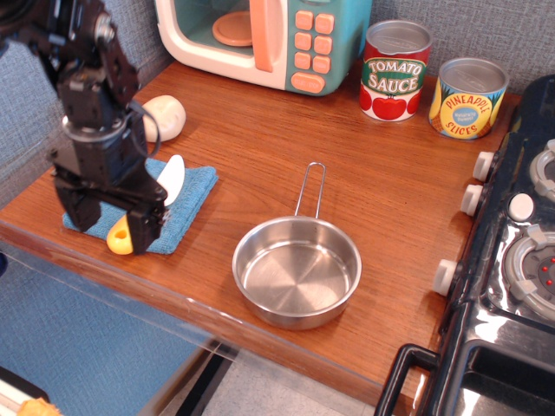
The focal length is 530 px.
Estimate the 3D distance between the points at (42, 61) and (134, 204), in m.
0.117
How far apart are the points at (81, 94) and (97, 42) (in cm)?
3.9
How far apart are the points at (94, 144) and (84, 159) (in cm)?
2.1
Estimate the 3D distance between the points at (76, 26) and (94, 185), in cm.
12.9
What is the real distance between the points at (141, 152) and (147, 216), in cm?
5.0
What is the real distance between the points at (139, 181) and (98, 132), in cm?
5.0
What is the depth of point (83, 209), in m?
0.420
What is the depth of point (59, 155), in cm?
39.5
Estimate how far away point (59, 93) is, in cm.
34.1
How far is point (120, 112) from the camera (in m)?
0.362
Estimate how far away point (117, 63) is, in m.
0.330
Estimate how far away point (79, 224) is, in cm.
42.2
